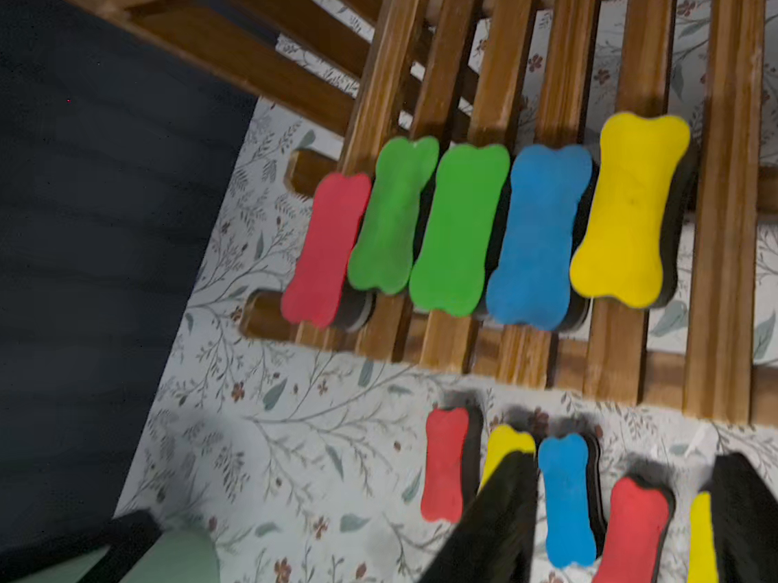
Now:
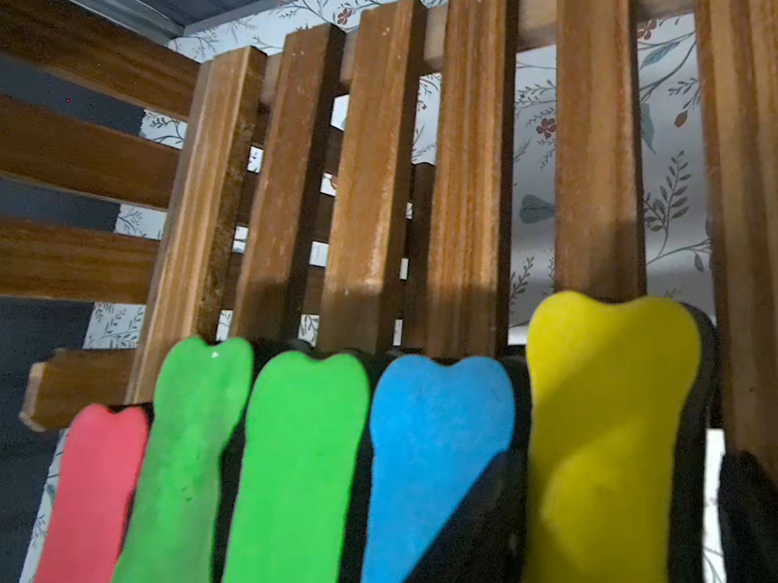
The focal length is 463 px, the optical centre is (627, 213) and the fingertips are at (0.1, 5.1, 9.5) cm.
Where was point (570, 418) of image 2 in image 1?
[619, 170]
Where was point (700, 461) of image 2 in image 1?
[684, 202]
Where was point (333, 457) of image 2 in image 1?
[488, 192]
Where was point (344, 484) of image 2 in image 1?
[493, 206]
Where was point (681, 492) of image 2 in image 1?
[672, 201]
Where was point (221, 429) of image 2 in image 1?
[420, 181]
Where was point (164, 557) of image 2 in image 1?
[384, 243]
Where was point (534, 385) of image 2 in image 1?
[605, 153]
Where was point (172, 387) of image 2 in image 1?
[387, 164]
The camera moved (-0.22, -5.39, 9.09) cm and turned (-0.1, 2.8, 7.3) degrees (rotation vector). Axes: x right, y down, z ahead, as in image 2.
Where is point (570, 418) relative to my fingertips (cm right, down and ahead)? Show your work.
Match in image 1: (619, 170)
Lens distortion: small
Corrected for the turn = (619, 170) rotated by (0.1, -2.8, -7.3) degrees = (591, 172)
Disparity in y = 172 - 418 = -246 px
Pixels from centre = 172 - 213 = -41 px
Depth = (focal length * move down - pixels from centre * move ahead) / disparity = (463 * (-5.39) - (-41) * 9.09) / (-246) = (-2495.57 - (-372.69)) / (-246) = -2122.88 / (-246) = 8.6 cm
Right of the camera ≈ -1.1 cm
Down from the camera ≈ 3.6 cm
From the fingertips = (right, down, depth) - fingertips = (-1.1, 3.6, 8.6) - (0.1, 5.1, 9.5) = (-1.2, -1.5, -0.9) cm
Would closing now pinch that exact spot? maybe
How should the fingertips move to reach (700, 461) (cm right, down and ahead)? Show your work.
Match in image 1: (684, 202)
Lens distortion: small
Corrected for the turn = (684, 202) rotated by (0.1, -2.8, -7.3) degrees = (659, 196)
Disparity in y = 196 - 461 = -265 px
Pixels from centre = 196 - 213 = -17 px
Depth = (focal length * move down - pixels from centre * move ahead) / disparity = (463 * (-5.39) - (-17) * 9.09) / (-265) = (-2495.57 - (-154.53)) / (-265) = -2341.04 / (-265) = 8.8 cm
Right of the camera ≈ 1.4 cm
Down from the camera ≈ 4.4 cm
From the fingertips = (right, down, depth) - fingertips = (1.4, 4.4, 8.8) - (0.1, 5.1, 9.5) = (1.3, -0.7, -0.7) cm
Would closing now pinch that exact spot? yes
